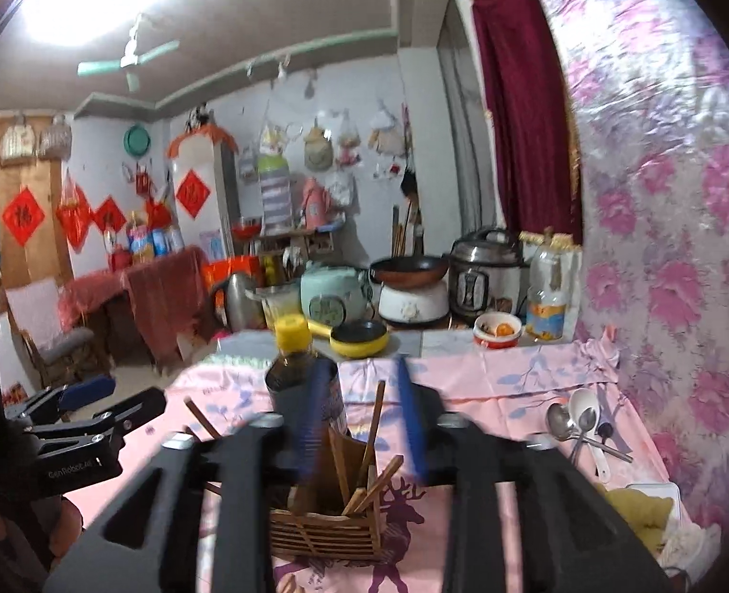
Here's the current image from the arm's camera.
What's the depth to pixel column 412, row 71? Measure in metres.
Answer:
1.770 m
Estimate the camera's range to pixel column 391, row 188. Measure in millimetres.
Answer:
2287 mm
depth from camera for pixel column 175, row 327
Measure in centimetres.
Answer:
168.9 cm
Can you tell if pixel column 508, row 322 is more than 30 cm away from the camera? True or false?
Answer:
True
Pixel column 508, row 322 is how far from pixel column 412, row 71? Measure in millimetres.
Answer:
2111 mm
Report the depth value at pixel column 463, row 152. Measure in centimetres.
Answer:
194.8 cm
